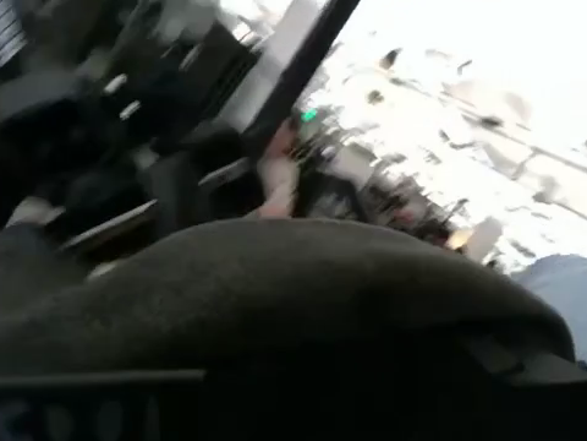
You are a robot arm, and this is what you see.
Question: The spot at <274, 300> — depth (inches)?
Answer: 3.1 inches

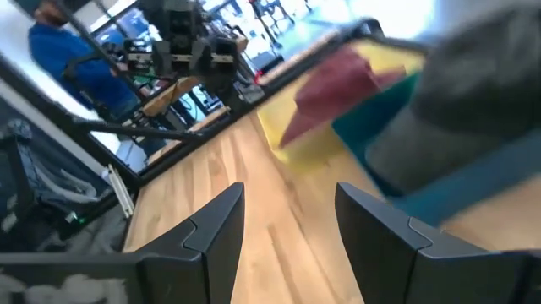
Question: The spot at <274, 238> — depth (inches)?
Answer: 15.1 inches

